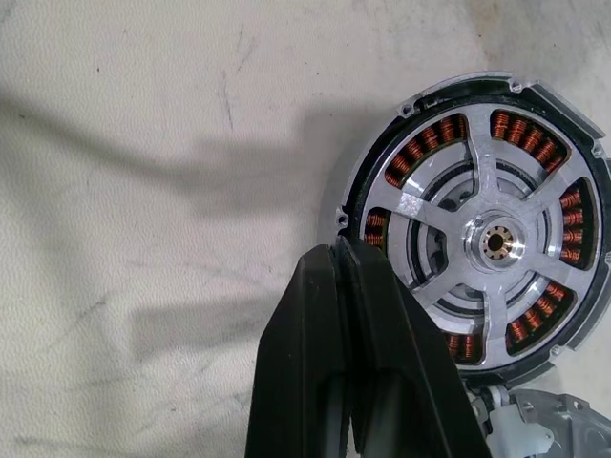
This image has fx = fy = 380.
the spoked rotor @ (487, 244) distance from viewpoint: 4.8 inches.
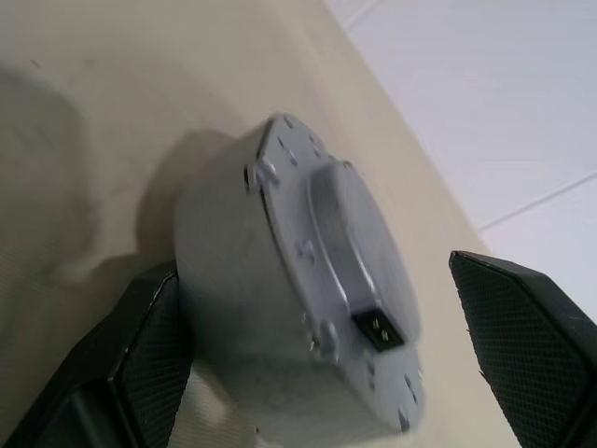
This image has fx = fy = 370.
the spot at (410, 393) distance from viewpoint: 3.9 inches.
